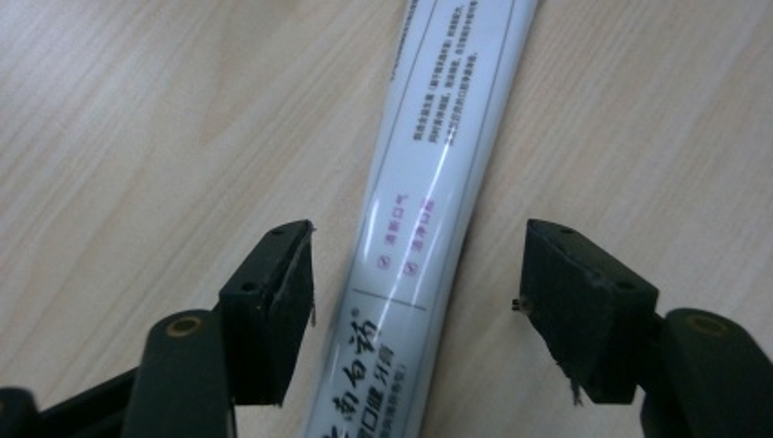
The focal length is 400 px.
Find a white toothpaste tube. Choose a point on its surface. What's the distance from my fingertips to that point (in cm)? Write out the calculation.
Where the fingertips would meet: pixel (420, 245), depth ~ 11.4 cm
White toothpaste tube: pixel (462, 41), depth ~ 11.5 cm
Forward = object depth - fingertip depth = 11.5 - 11.4 = 0.1 cm
Right of the fingertips ~ 1.2 cm
Down from the fingertips ~ -6.0 cm
Straight-line distance = sqrt(forward**2 + right**2 + down**2) = sqrt(0.1**2 + 1.2**2 + (-6.0)**2) = 6.1 cm
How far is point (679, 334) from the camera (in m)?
0.059
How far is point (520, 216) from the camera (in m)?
0.124
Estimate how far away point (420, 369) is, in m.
0.097
